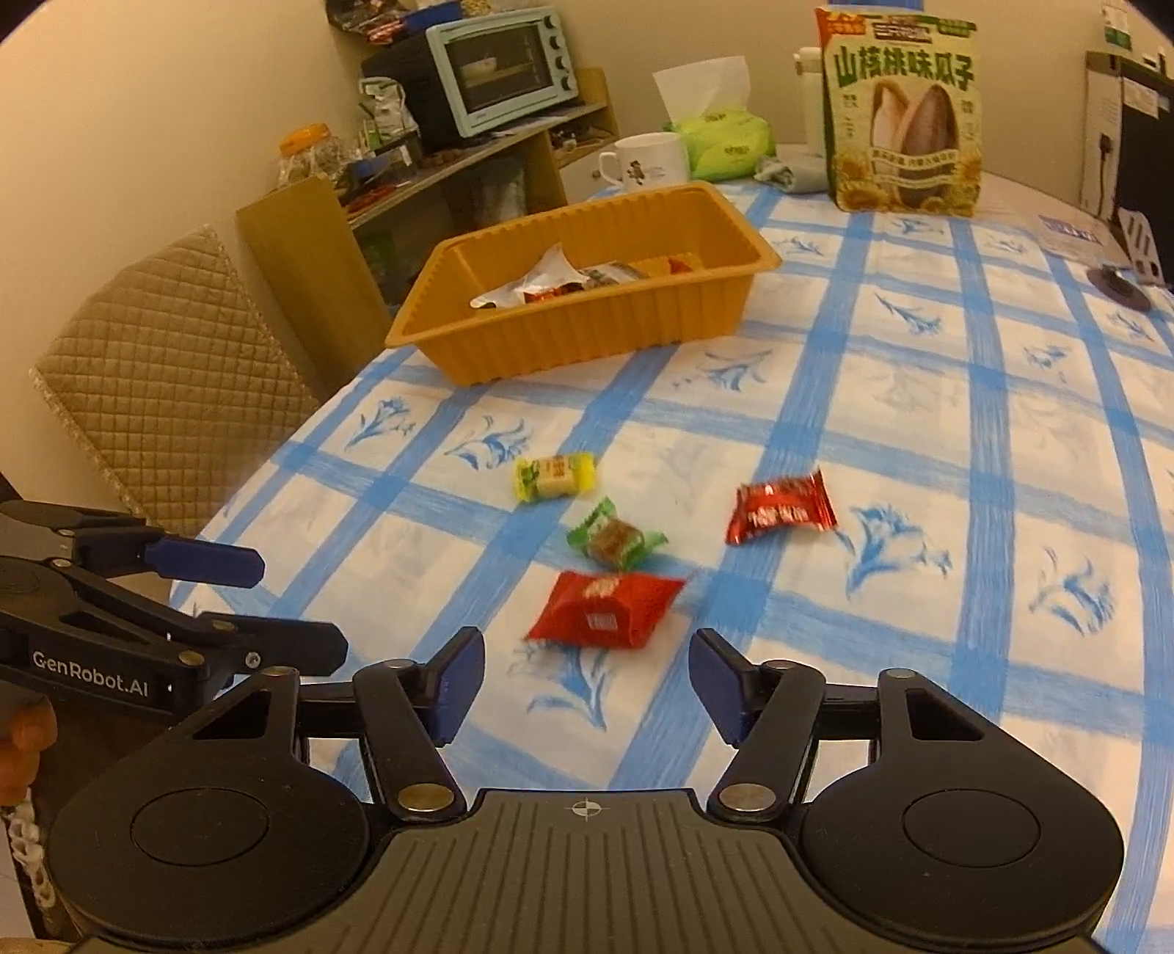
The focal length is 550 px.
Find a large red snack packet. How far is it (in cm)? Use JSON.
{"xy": [604, 609], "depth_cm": 22.2}
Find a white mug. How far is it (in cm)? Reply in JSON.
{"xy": [646, 164], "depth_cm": 55.9}
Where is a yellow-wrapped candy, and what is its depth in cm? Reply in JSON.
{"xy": [555, 475], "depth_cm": 30.4}
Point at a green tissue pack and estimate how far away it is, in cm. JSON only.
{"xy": [723, 139], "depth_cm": 59.7}
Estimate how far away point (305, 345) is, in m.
1.13
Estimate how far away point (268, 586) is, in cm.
31.6
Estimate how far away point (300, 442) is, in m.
0.42
